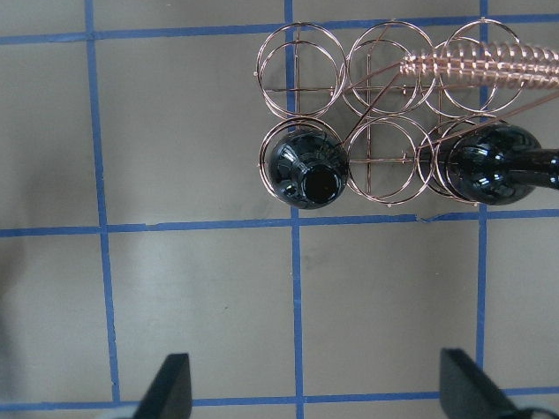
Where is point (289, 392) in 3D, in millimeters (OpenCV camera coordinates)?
(13, 242, 544)

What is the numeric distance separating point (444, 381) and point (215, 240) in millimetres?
408

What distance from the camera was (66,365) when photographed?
0.544 meters

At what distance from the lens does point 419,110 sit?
499 millimetres

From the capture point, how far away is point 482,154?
1.146 ft

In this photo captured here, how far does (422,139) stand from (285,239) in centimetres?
21.0

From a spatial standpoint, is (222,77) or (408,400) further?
(408,400)

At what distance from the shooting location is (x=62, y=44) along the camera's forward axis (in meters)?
0.499

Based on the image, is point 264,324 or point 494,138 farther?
point 264,324

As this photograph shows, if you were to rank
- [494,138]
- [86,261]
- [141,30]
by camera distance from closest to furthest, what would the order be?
[494,138] → [141,30] → [86,261]

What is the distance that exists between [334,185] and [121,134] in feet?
1.144

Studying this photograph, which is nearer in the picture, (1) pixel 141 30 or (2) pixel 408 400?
(1) pixel 141 30

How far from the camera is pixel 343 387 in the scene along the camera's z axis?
54.3 centimetres

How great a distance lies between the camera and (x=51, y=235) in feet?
1.724

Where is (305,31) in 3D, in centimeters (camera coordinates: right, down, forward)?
(3.1, -21.5, 49.5)

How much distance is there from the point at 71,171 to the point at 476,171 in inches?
18.16

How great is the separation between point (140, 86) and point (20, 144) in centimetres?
16.9

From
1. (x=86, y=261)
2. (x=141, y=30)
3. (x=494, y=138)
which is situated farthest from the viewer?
(x=86, y=261)

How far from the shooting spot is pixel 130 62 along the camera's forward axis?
0.501 meters

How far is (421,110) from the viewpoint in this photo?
1.638 ft

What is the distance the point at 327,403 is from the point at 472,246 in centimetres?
27.9

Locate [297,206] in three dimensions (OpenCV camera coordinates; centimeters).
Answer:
(1.6, -0.2, 36.9)

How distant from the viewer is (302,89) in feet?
1.638
